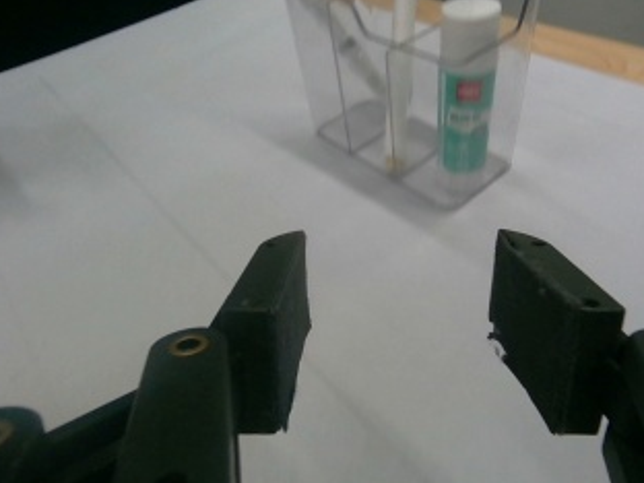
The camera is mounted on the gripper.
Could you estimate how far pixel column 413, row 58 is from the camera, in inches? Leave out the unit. 7.7
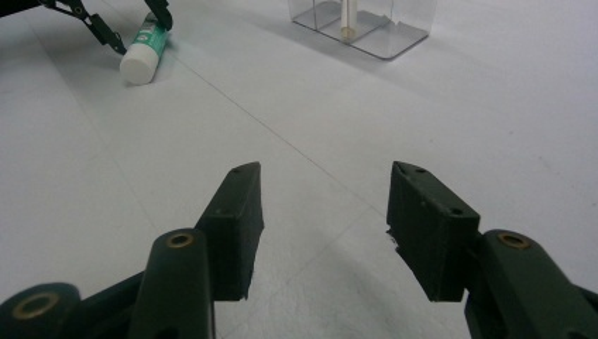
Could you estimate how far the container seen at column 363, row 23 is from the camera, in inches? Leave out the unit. 9.5
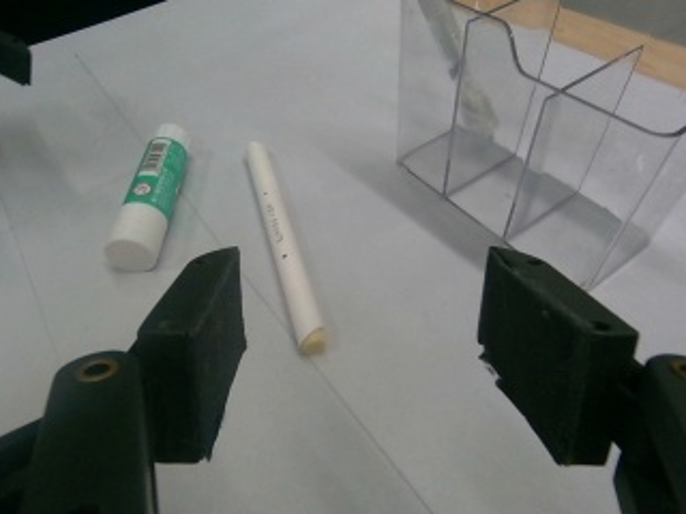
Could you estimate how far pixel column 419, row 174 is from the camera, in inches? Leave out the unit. 10.5
